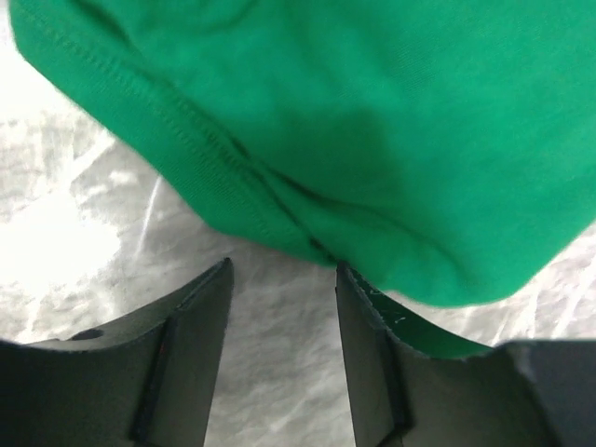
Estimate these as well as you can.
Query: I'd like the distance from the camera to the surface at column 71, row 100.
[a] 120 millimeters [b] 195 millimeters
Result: [a]
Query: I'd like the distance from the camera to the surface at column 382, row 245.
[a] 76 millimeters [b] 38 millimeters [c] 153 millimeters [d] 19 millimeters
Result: [c]
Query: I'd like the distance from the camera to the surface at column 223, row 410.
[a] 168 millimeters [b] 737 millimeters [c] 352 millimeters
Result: [a]
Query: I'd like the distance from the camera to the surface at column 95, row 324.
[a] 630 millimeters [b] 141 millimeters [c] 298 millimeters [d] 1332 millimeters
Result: [b]
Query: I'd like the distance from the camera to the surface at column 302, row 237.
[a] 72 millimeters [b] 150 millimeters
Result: [b]
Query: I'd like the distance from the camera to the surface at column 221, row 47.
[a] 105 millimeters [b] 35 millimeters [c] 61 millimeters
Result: [a]
